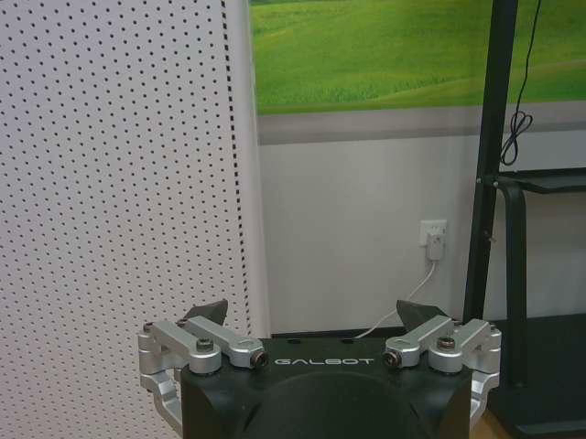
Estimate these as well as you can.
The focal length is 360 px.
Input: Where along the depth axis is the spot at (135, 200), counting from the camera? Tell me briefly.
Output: The spot at (135, 200) is at a depth of 0.555 metres.
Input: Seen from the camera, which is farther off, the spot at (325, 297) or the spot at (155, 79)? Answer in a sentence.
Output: Between the spot at (325, 297) and the spot at (155, 79), the object deeper in the scene is the spot at (325, 297).
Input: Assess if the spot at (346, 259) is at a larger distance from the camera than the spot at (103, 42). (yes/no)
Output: Yes.
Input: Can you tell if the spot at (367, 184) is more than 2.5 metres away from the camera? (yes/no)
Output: No.
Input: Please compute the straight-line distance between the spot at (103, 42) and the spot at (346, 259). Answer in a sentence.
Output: Taking depth into account, the spot at (103, 42) and the spot at (346, 259) are 0.864 metres apart.
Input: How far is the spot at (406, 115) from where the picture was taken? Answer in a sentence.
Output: In camera coordinates, the spot at (406, 115) has a depth of 1.035 metres.
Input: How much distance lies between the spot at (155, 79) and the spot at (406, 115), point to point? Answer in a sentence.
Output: The distance from the spot at (155, 79) to the spot at (406, 115) is 0.748 metres.
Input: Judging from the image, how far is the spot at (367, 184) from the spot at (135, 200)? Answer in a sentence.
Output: distance from the spot at (367, 184) to the spot at (135, 200) is roughly 0.713 metres
